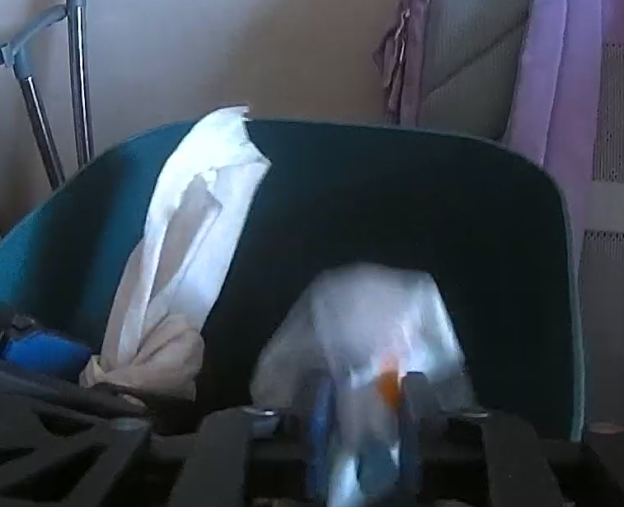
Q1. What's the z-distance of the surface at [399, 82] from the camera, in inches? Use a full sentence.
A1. From where the picture was taken, the surface at [399, 82] is about 17.3 inches away.

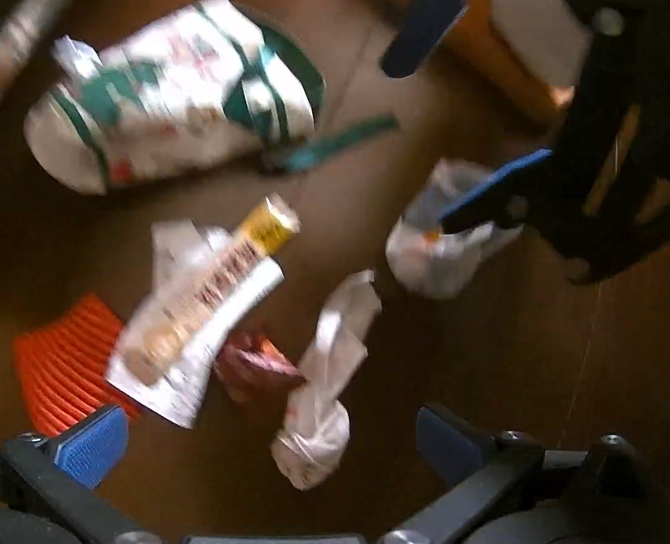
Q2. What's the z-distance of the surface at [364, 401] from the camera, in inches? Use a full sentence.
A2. From where the picture was taken, the surface at [364, 401] is about 12.4 inches away.

